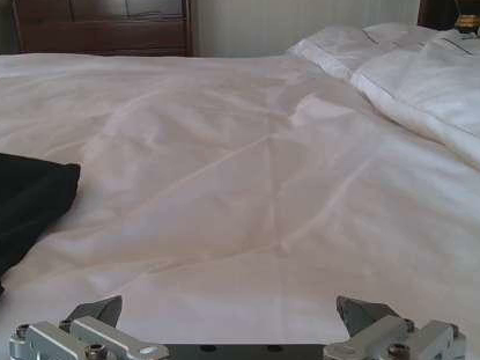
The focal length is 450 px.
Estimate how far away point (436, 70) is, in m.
0.66
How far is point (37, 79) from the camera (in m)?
1.05
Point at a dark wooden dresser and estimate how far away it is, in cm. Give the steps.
Pixel: (104, 17)
Edge pixels: (14, 17), (191, 17)
Apparent size = 191 - 14 = 177 px
Actual size ≈ 113.3 cm
Depth = focal length × actual size / apparent size = 450 × 113.3 / 177 = 288.1 cm
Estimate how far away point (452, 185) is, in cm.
44.9
